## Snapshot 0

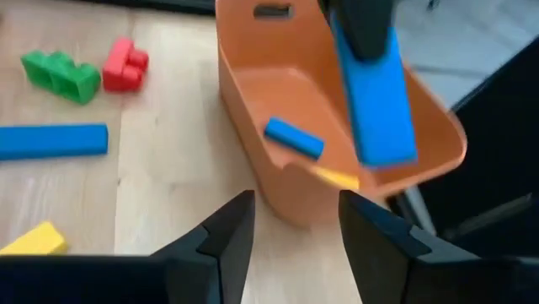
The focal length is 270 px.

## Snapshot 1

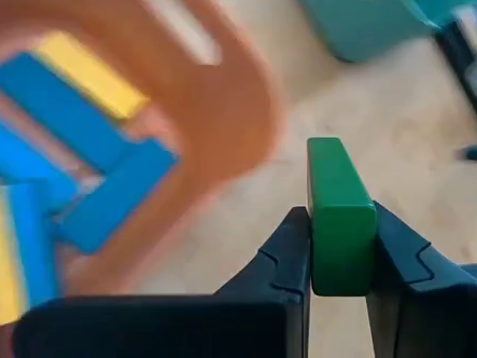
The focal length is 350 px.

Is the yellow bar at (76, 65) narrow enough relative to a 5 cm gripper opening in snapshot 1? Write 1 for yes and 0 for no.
1
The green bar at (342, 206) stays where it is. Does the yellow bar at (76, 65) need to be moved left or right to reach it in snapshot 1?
right
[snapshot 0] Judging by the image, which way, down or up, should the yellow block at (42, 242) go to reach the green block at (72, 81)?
up
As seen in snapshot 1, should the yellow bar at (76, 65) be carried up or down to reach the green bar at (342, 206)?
down
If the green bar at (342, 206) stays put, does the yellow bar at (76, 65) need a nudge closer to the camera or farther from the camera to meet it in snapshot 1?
closer
